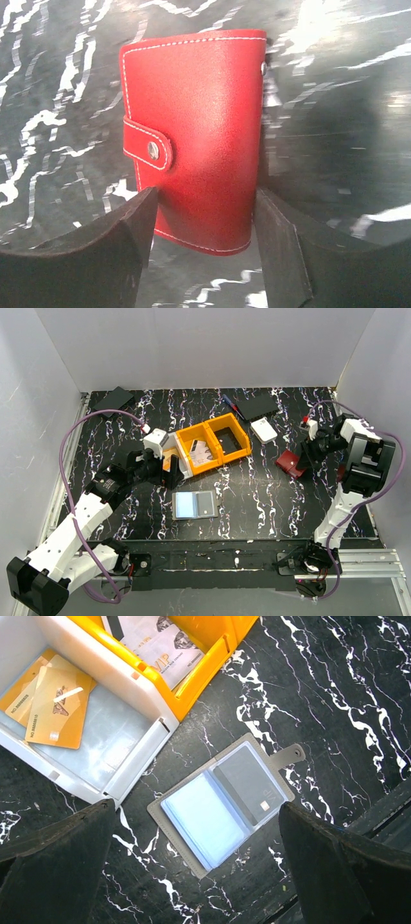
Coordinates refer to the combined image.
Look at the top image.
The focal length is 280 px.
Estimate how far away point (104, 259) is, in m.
0.07
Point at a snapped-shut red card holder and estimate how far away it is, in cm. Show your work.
Location: (199, 128)
Edges: (193, 34), (193, 248)
Apparent span = 248 - 34 = 214 px
Real span: about 10.6 cm
Distance = focal length * real span / apparent span = 280 * 10.6 / 214 = 13.9 cm
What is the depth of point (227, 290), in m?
0.18
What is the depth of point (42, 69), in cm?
19.8
